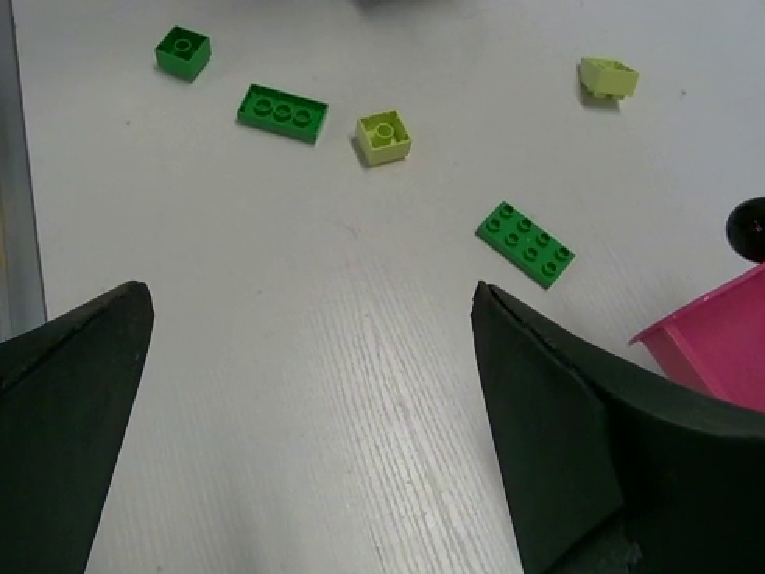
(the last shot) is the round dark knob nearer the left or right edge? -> Right.
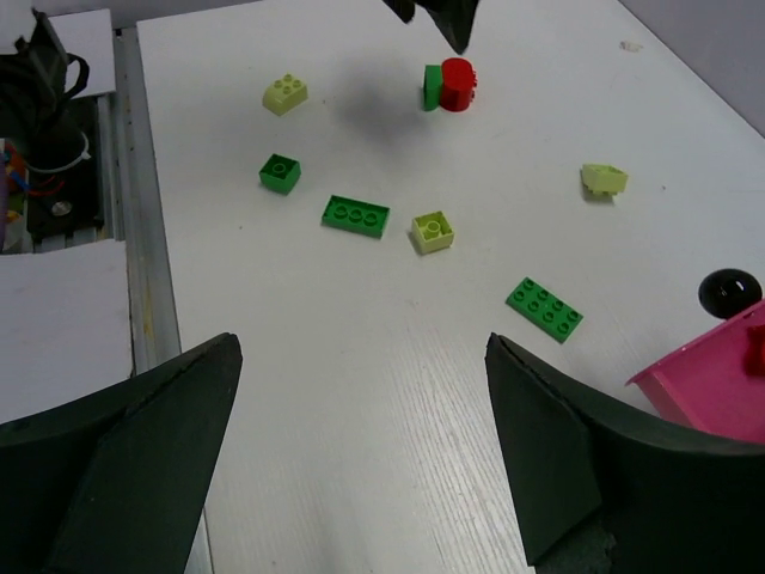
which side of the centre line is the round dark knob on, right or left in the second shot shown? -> Right.
